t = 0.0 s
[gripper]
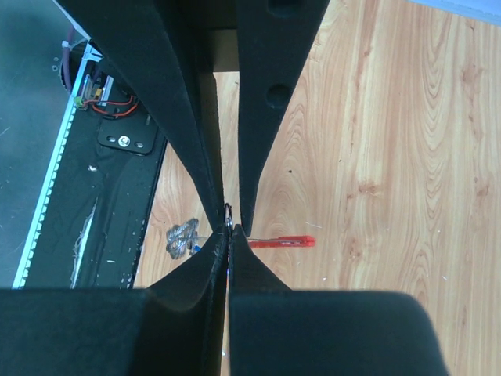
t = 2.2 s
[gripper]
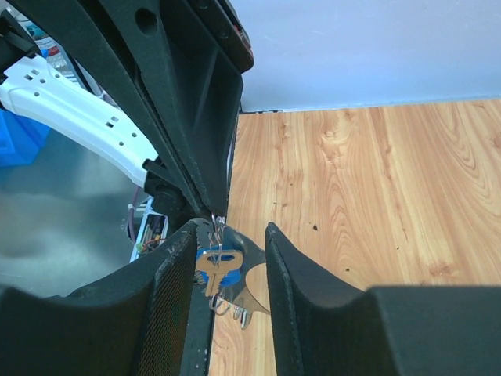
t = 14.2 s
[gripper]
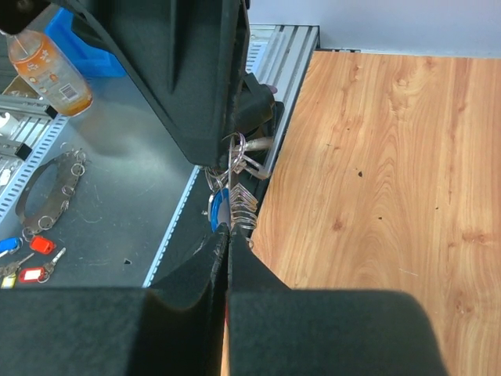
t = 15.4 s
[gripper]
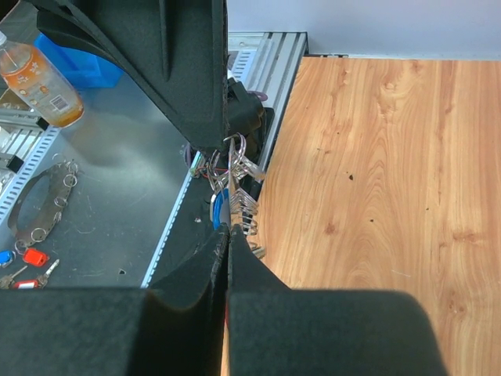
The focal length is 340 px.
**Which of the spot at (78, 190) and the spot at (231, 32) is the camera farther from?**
spot at (231, 32)

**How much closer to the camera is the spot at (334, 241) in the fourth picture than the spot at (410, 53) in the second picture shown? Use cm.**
13.6

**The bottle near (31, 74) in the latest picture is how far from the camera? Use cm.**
59.0

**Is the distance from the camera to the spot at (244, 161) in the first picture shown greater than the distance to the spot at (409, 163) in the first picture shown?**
No.

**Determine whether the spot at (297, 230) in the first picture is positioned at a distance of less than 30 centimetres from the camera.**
No.

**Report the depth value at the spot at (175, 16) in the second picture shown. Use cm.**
14.5

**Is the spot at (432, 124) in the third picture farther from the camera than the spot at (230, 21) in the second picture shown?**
Yes.

